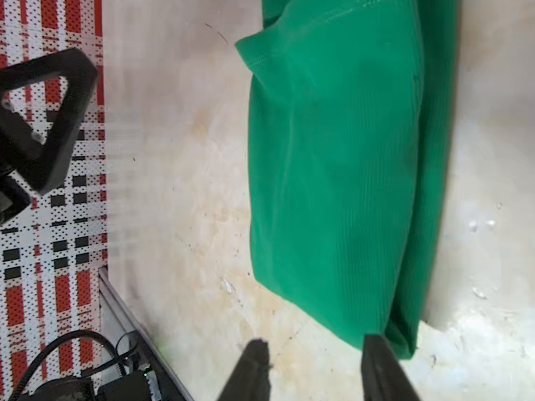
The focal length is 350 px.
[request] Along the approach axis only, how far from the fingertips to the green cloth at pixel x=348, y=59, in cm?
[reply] Something like 10.5 centimetres.
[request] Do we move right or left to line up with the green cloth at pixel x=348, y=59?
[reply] Right.
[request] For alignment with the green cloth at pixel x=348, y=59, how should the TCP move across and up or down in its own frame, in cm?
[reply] Move the gripper 1.8 centimetres to the right and 5.5 centimetres up.
